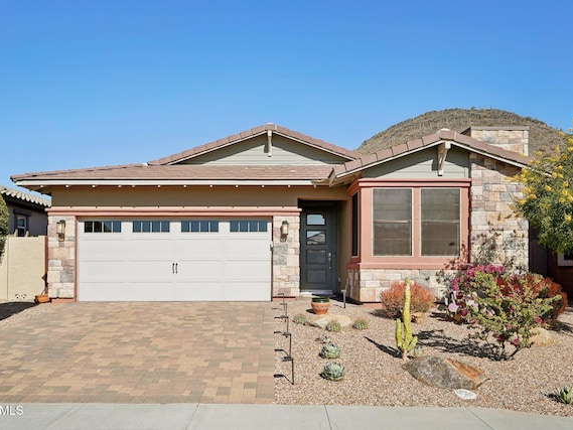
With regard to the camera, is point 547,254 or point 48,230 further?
point 547,254

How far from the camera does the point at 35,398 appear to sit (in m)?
6.46

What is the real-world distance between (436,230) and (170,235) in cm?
716

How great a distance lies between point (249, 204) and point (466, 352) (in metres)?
7.40

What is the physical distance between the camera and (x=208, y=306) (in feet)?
42.8

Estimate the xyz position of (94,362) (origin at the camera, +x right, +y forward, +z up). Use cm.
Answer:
(-311, 807, -238)

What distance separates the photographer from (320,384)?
275 inches

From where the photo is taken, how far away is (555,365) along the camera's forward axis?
801cm

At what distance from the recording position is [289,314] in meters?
11.8

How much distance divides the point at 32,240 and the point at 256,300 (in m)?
7.15

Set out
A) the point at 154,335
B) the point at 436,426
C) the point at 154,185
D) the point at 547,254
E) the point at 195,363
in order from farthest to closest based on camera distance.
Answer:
the point at 547,254, the point at 154,185, the point at 154,335, the point at 195,363, the point at 436,426

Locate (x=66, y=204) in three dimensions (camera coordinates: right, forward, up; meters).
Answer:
(-6.15, 13.96, 0.28)

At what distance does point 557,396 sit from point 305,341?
406 centimetres

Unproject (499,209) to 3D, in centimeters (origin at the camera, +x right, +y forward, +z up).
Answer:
(540, 1290, 13)

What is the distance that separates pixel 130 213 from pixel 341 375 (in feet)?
29.1

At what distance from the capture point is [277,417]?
587 cm

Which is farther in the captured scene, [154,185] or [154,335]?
[154,185]

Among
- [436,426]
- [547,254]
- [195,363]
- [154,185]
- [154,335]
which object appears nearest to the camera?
[436,426]

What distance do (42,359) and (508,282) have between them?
27.3ft

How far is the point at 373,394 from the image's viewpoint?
21.9 feet

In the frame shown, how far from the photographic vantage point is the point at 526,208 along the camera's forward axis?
451 inches

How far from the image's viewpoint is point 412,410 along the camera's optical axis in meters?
6.19

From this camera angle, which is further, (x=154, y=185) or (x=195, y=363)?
(x=154, y=185)
